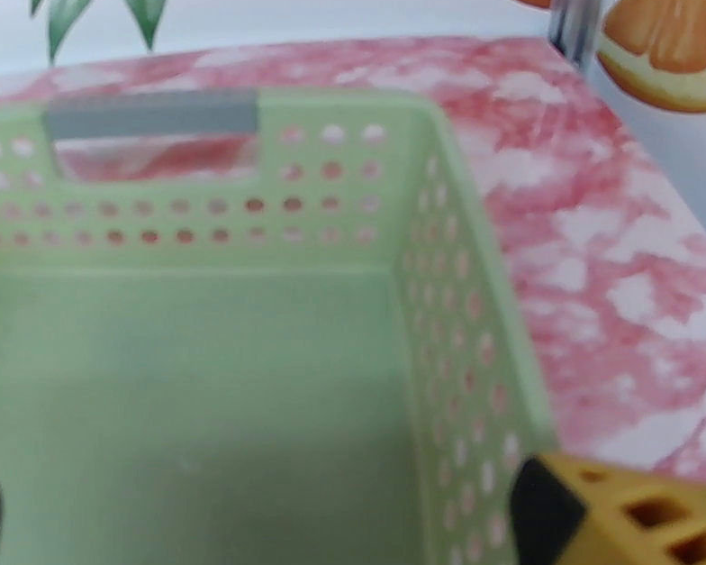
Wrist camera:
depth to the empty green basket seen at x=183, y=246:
24.0 cm
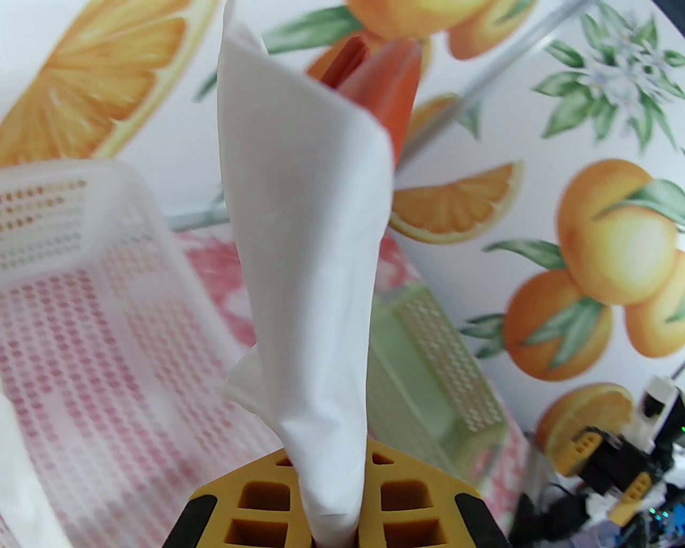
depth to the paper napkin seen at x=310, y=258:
4.7 cm
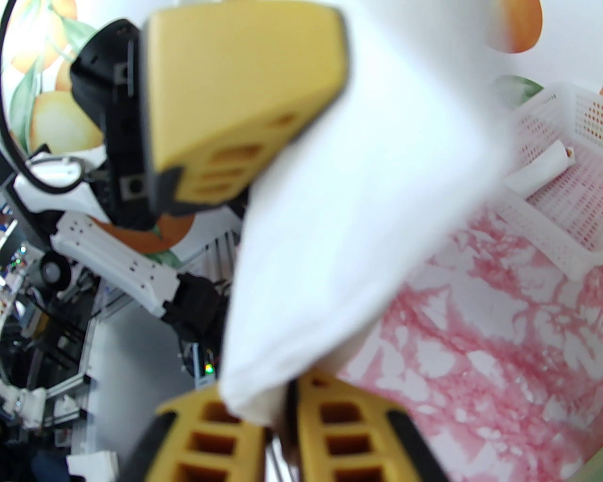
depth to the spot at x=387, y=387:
32.1 cm
